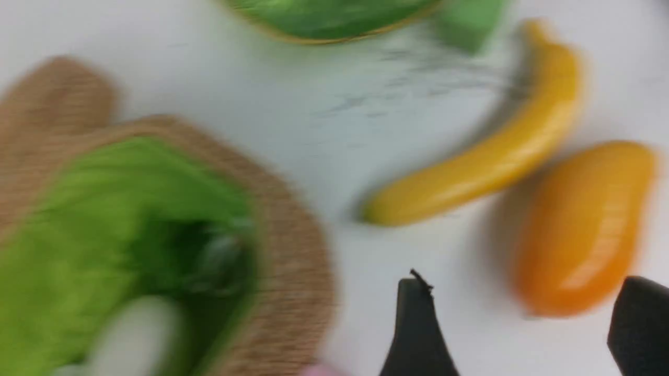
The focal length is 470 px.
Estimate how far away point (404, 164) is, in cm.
34.9
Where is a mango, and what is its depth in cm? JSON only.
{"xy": [579, 230], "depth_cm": 26.0}
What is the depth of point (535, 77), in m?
0.349
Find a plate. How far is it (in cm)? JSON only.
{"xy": [323, 20], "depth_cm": 35.7}
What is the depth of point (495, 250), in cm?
32.3
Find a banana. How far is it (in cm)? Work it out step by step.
Position in the image: (486, 151)
Edge pixels: (419, 221), (574, 50)
Span in pixels = sqrt((574 - 419)^2 + (221 - 50)^2) = 231 px
Real span ≈ 15.9 cm
Distance = focal length * real span / span in pixels = 470 * 15.9 / 231 = 32.4 cm
